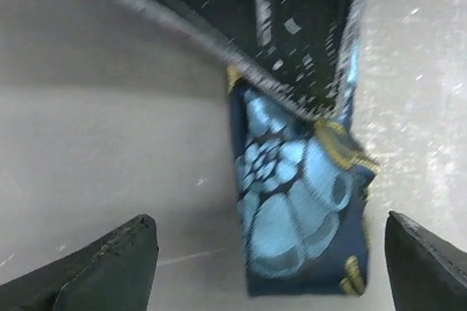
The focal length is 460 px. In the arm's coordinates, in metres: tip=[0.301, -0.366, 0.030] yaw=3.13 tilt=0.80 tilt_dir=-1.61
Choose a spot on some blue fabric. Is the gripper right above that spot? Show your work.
Blue fabric: at (305, 174)
Going straight down, the gripper lands at: (268, 226)
Offset right in the image ≈ 0.010 m
Offset up in the image ≈ 0.019 m
Image right, in the arm's axes = (cos(yaw), sin(yaw)) = (cos(3.13), sin(3.13)) = (-1.000, 0.012)
Image up, in the arm's axes = (-sin(yaw), cos(yaw)) = (-0.012, -1.000)
Move = offset right * image right + offset up * image up = 0.010 * (-1.000, 0.012) + 0.019 * (-0.012, -1.000) = (-0.010, -0.019) m
Target = tip + move = (0.301, -0.366) + (-0.010, -0.019) = (0.291, -0.385) m
Length of the move = sqrt((-0.010)^2 + (-0.019)^2) = 0.021 m
Lined up (within 0.02 m)? 0.021 >= 0.02, so no
